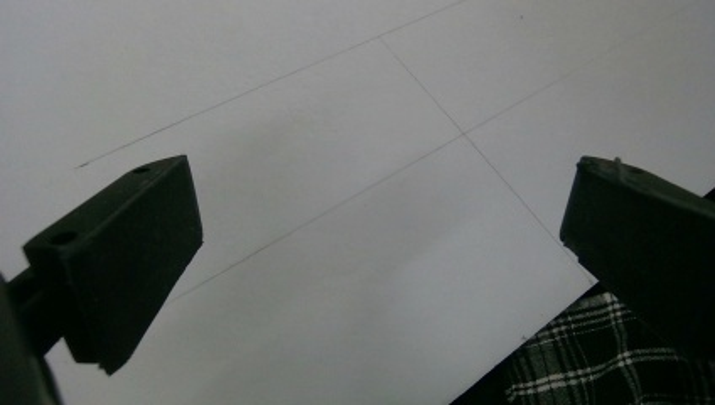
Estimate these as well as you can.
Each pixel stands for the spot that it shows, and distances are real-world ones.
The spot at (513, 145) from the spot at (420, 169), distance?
About 62 mm

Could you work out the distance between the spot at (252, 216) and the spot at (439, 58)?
About 162 mm

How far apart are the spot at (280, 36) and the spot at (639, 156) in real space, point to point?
About 242 mm

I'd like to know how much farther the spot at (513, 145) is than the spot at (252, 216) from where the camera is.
About 30 mm

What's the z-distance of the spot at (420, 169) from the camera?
About 211 mm

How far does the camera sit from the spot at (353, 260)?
About 186 mm

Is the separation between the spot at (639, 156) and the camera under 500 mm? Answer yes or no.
Yes

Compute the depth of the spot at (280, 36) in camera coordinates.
About 244 mm

